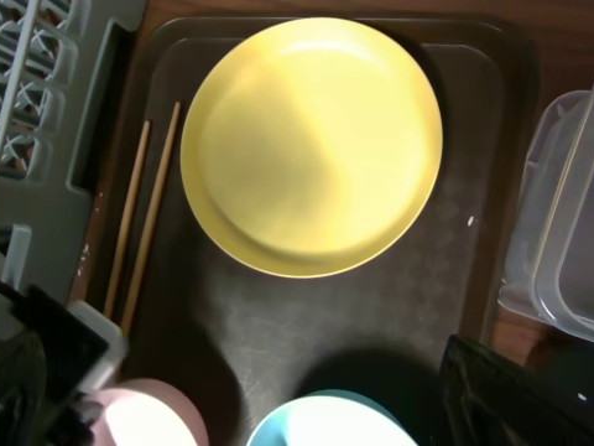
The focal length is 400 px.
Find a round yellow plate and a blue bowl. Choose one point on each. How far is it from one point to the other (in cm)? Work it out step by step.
Round yellow plate: pixel (311, 141), depth: about 29.9 cm
Blue bowl: pixel (333, 416), depth: about 27.1 cm
Offset in the image plane: about 19.2 cm
Depth offset = 29.9 - 27.1 = 2.8 cm
Straight-line distance = sqrt(offset in the image plane^2 + depth offset^2) = sqrt(19.2^2 + 2.8^2) = 19.4 cm
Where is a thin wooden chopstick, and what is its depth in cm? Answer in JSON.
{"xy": [121, 243], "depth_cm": 35.3}
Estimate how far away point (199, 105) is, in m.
0.318
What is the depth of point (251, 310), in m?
0.311
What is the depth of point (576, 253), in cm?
24.0
